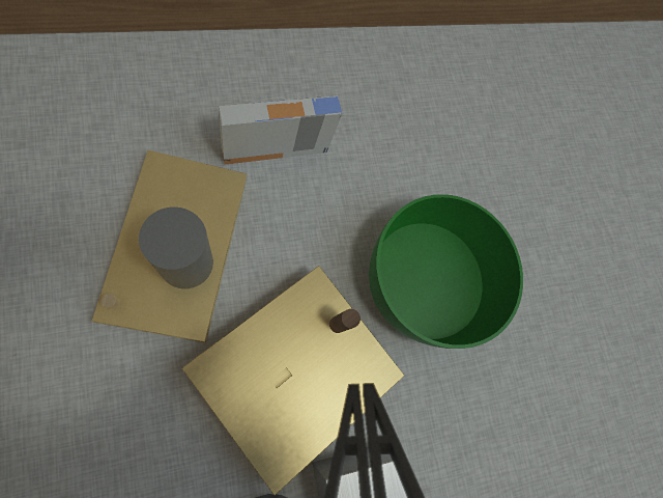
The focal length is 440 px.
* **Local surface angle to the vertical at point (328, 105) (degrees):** 90°
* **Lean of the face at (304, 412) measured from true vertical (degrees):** 90°
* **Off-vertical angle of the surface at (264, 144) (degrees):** 0°
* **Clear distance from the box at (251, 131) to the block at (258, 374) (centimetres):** 10.6 centimeters
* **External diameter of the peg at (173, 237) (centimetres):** 4.0 centimeters
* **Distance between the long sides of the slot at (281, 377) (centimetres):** 0.7 centimeters
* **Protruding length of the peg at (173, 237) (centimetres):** 6.9 centimeters
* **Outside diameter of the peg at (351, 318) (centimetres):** 1.3 centimeters
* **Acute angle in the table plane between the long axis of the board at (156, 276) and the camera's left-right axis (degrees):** 80°
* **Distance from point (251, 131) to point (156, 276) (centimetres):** 13.0 centimeters
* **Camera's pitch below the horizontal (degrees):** 71°
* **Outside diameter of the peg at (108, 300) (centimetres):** 1.0 centimeters
